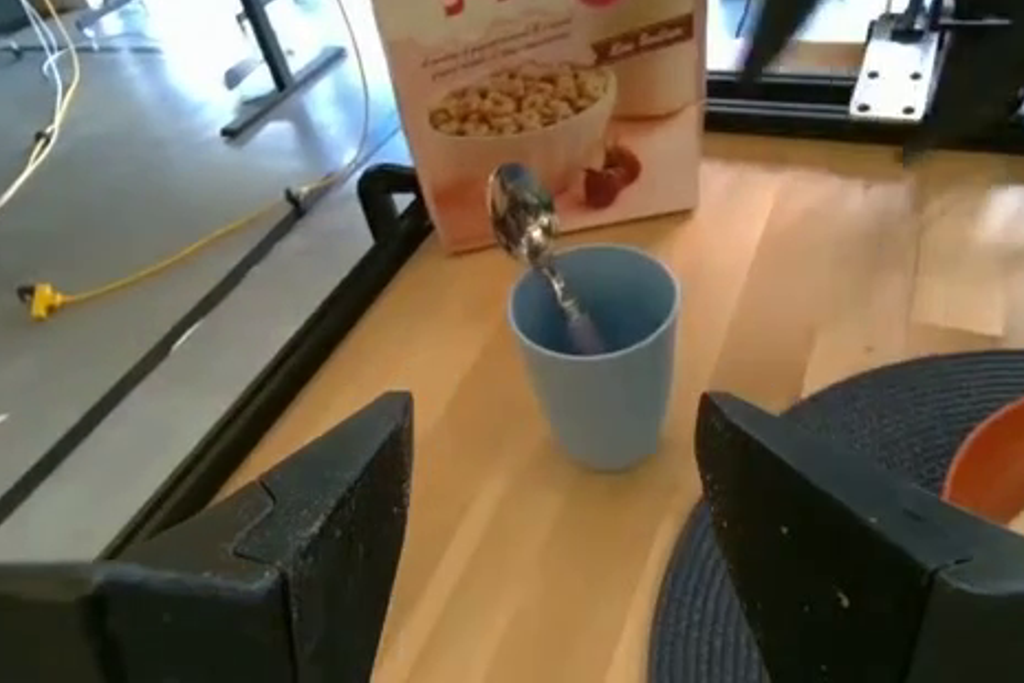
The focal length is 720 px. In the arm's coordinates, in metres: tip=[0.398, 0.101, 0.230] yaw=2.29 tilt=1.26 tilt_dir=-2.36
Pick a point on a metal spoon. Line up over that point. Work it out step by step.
Metal spoon: at (538, 252)
Going straight down, the gripper lands: below the picture
Offset right in the picture ≈ -0.007 m
Offset up in the picture ≈ 0.209 m
Picture right, in the arm's axes = (cos(yaw), sin(yaw)) = (cos(2.29), sin(2.29)) = (-0.659, 0.752)
Picture up, in the arm's axes = (-sin(yaw), cos(yaw)) = (-0.752, -0.659)
Move = offset right × picture right + offset up × picture up = -0.007 × (-0.659, 0.752) + 0.209 × (-0.752, -0.659) = (-0.153, -0.143) m
Goal = tip + move = (0.398, 0.101) + (-0.153, -0.143) = (0.245, -0.042) m
Distance to move = √((-0.153)² + (-0.143)²) = 0.209 m
Already lined up (within 0.02 m)? 0.209 ≥ 0.02, so no
